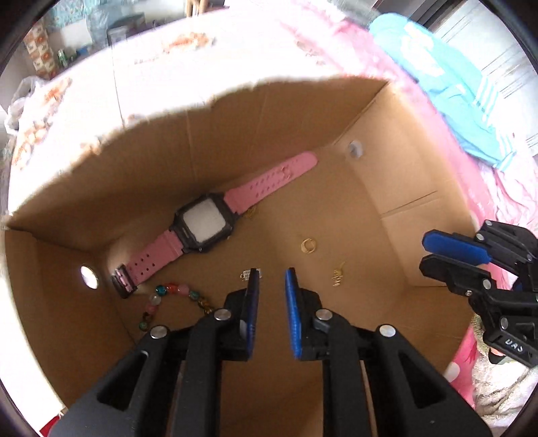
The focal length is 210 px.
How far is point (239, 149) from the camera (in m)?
0.138
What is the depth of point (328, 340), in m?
0.066
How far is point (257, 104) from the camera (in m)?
0.101
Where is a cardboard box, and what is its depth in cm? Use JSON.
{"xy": [369, 208], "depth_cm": 22.8}
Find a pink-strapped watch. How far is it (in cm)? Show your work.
Position in the image: (206, 220)
Opposite edges: (200, 196), (225, 238)
Size in the image = √((225 - 200)² + (238 - 196)²) = 49 px
Actual size ≈ 4.1 cm
Depth = focal length × actual size / size in the image = 210 × 4.1 / 49 = 17.6 cm
